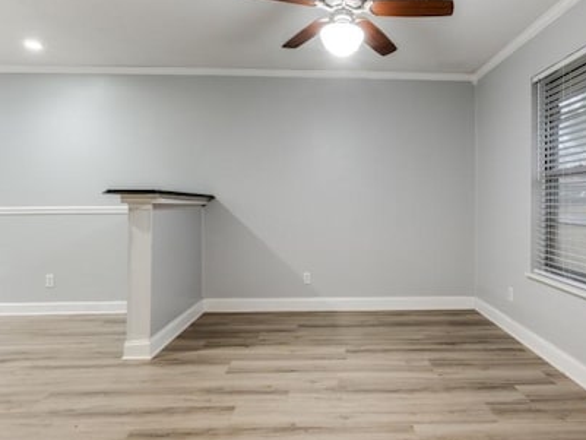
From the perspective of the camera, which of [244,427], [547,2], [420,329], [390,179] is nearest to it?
[244,427]

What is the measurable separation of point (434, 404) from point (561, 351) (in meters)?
1.06

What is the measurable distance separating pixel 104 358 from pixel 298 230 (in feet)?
6.49

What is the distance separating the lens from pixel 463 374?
8.68 ft

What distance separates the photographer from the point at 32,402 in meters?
2.61

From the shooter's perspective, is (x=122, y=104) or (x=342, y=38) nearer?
(x=342, y=38)

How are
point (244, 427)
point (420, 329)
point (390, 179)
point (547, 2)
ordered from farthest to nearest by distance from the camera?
point (390, 179) → point (420, 329) → point (547, 2) → point (244, 427)

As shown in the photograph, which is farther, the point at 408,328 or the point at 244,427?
the point at 408,328

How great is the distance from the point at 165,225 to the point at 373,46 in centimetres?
202

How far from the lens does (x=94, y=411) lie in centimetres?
246

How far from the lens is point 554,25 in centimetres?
269

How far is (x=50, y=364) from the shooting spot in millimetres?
3190

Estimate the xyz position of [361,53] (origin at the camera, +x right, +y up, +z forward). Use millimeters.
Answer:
(621, 1480, 3702)

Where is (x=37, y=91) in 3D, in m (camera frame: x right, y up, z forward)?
(-2.48, 1.28, 4.56)

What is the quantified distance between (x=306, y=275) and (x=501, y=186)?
2.07 m

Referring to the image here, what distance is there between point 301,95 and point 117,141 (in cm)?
189

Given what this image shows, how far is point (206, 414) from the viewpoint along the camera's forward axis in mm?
2336

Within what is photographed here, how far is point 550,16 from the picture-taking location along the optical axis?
8.89 feet

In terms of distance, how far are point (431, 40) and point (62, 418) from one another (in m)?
3.47

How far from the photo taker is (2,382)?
2.92 meters

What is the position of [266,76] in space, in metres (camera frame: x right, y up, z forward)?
(-0.24, 1.45, 4.35)

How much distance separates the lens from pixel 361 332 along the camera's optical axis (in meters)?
3.61

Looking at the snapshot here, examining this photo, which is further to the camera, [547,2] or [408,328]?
[408,328]
